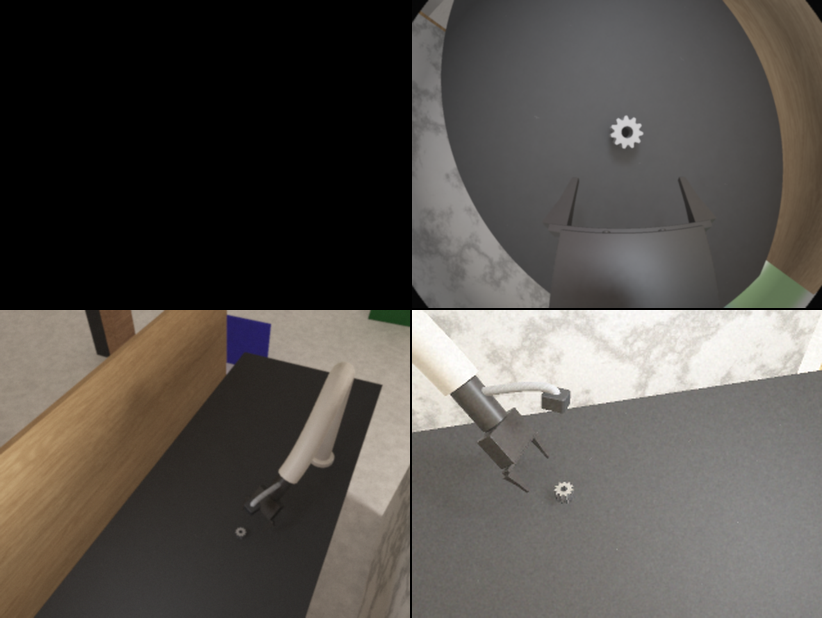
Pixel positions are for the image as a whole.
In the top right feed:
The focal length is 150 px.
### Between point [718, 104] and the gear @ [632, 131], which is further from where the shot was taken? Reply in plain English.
Looking at the gear @ [632, 131] and point [718, 104], the one further back is point [718, 104].

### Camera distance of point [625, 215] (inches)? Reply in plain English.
The distance from the camera to point [625, 215] is 7.3 in.

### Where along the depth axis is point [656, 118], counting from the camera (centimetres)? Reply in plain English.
From the lens, point [656, 118] is about 17.6 cm away.

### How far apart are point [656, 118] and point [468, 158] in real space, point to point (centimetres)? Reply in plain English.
Measured point to point, point [656, 118] and point [468, 158] are 27.3 cm apart.

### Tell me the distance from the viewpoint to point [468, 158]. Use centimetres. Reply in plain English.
The camera sees point [468, 158] at a depth of 14.5 cm.

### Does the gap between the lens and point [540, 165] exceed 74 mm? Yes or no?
yes

